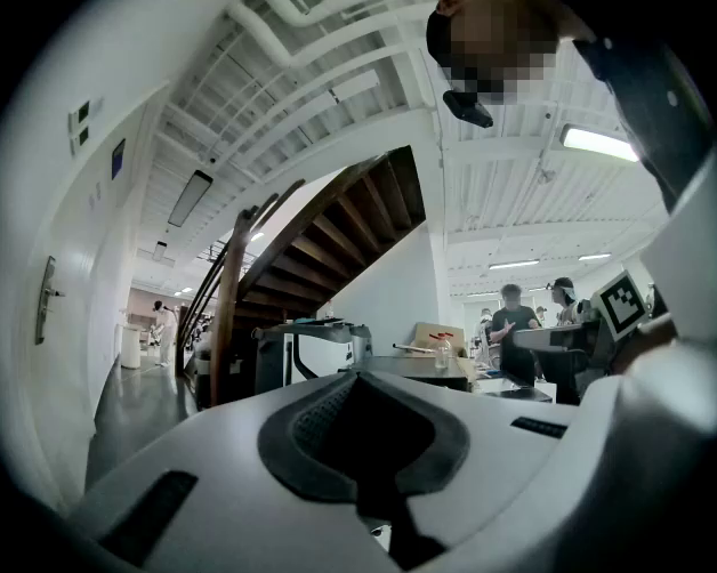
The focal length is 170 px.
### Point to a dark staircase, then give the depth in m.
<339, 224>, 1.69m

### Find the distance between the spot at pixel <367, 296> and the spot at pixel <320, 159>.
I get 1.70m.

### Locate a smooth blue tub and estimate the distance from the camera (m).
I don't see the smooth blue tub anywhere in the frame.

